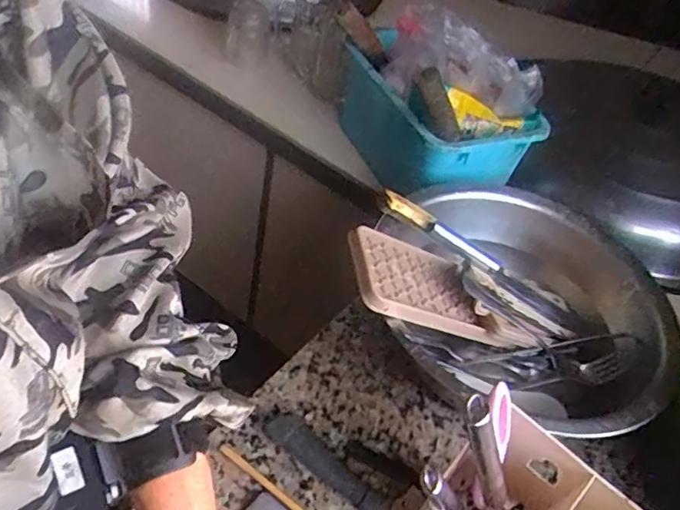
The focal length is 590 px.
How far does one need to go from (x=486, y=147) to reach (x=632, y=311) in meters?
0.248

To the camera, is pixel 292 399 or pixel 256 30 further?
pixel 256 30

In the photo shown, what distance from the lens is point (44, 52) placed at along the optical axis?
0.249m

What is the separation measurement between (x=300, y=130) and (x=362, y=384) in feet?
1.740

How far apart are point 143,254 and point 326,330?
0.310 metres

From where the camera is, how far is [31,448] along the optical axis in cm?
23.2

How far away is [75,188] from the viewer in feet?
0.805

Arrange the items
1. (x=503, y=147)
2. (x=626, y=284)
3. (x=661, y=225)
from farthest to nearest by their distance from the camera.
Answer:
1. (x=661, y=225)
2. (x=503, y=147)
3. (x=626, y=284)

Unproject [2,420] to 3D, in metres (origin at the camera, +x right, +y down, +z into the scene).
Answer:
(-0.124, 0.061, 0.214)

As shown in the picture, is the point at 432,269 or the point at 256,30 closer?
the point at 432,269

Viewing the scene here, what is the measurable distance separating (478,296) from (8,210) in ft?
1.528

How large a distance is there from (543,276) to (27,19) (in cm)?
61.9

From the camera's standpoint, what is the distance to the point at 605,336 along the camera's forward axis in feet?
2.081

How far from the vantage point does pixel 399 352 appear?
627 mm

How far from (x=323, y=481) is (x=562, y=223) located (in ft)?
1.351

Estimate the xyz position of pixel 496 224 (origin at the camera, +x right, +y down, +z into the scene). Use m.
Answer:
(0.196, -0.038, 0.743)

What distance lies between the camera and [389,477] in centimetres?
53.6

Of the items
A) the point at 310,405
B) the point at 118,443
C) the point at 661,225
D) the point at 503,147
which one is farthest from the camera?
the point at 661,225

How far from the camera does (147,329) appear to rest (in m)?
0.336

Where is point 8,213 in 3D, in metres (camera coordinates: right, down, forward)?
(-0.127, -0.016, 0.223)

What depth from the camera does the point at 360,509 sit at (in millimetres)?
517

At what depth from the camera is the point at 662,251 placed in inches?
32.01

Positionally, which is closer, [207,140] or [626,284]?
[626,284]
